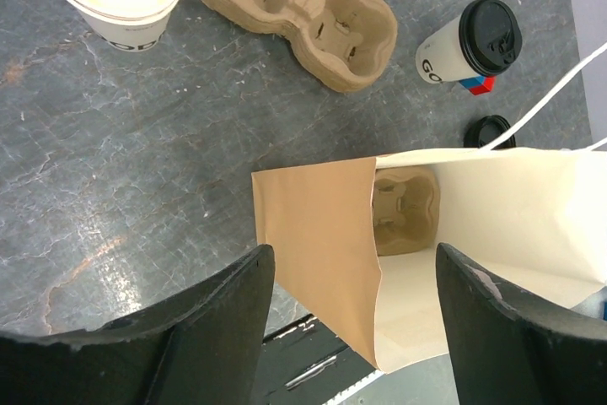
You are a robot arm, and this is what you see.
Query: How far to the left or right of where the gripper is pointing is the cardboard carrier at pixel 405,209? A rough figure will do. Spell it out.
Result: Right: seven centimetres
